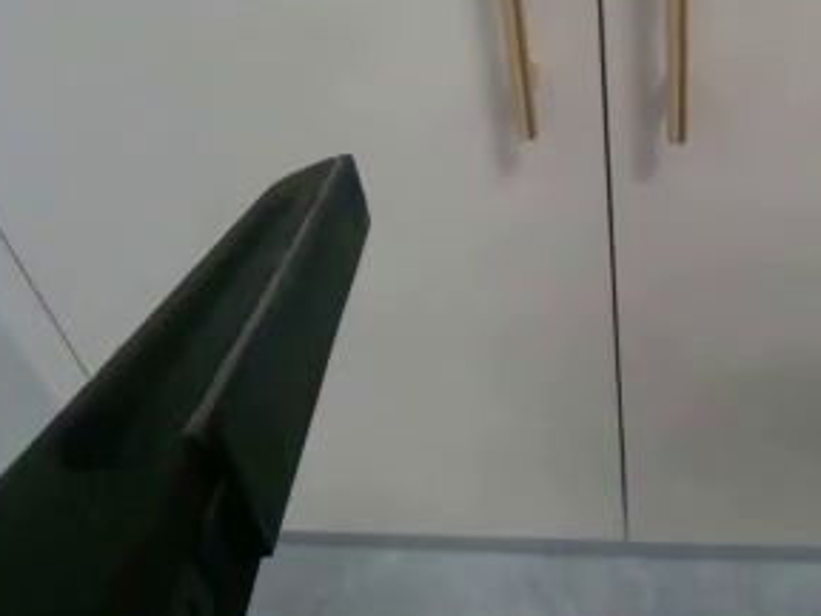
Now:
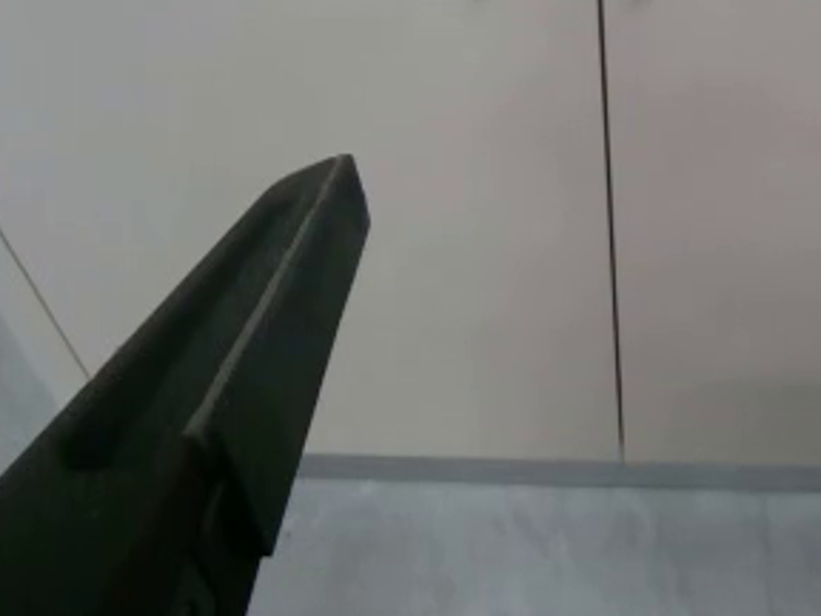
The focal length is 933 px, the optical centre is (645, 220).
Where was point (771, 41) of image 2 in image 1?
[758, 209]
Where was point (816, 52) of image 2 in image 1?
[798, 218]
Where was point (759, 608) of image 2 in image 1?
out of view
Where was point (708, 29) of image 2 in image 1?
[703, 200]
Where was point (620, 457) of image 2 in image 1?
[623, 534]
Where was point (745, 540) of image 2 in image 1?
[739, 605]
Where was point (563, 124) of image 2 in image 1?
[576, 271]
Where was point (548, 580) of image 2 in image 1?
out of view
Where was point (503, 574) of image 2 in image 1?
out of view
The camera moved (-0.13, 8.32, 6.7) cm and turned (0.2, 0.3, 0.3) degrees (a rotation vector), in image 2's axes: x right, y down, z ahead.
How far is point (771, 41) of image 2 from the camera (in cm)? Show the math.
Same point in image 1: (758, 209)
Lens distortion: small
Corrected for the turn = (758, 209) rotated by (-0.2, -0.3, -0.3) degrees = (753, 212)
Disparity in y = 212 - 41 = 171 px
Pixels from centre = 212 - 220 = -8 px
Depth = (focal length * move down - pixels from centre * move ahead) / disparity = (933 * 8.32 - (-8) * 6.7) / 171 = (7762.56 - (-53.6)) / 171 = 7816.16 / 171 = 45.7 cm
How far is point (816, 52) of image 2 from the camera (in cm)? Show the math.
Same point in image 1: (798, 218)
Lens distortion: small
Corrected for the turn = (798, 218) rotated by (-0.2, -0.3, -0.3) degrees = (793, 220)
Disparity in y = 220 - 52 = 168 px
Pixels from centre = 220 - 220 = 0 px
Depth = (focal length * move down - pixels from centre * move ahead) / disparity = (933 * 8.32 - 0 * 6.7) / 168 = (7762.56 - 0) / 168 = 7762.56 / 168 = 46.2 cm
